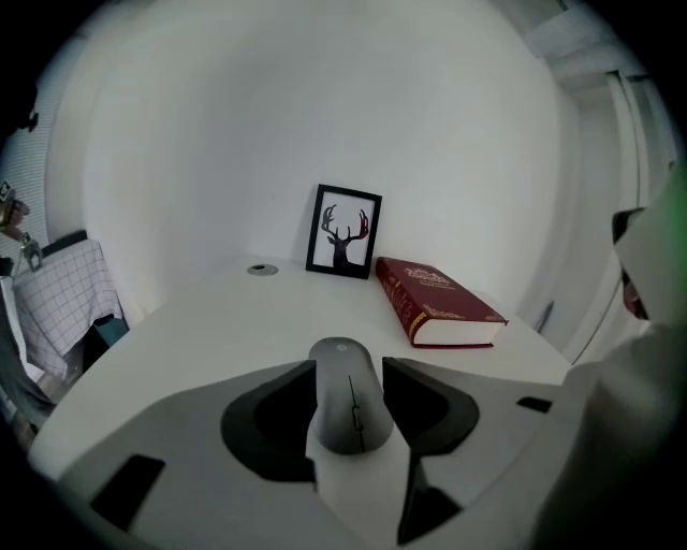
(1) Estimate the distance that separates the spot at pixel [268, 324] and the spot at pixel [324, 316]. Measure in centimeters.
Solution: 8.0cm
(2) What depth does the camera see the spot at pixel [228, 172] at (centimeters)?
Solution: 32.1cm
(3) The spot at pixel [393, 333] to the spot at pixel [329, 236], how far (centimeters)?
Solution: 25.3cm
(4) Compare the depth of the spot at pixel [393, 333] and the spot at pixel [329, 236]; which is closer to the camera?
Solution: the spot at pixel [393, 333]
(5) How far from the spot at pixel [246, 158] is the spot at pixel [263, 285] (centimeters)?
Solution: 33.0cm
(6) Guess how far the spot at pixel [246, 158] is from the lens. Measure in centimeters.
Solution: 31.2cm
(7) What's the depth of the spot at pixel [268, 324] in this frame (centimeters)?
Solution: 19.7cm
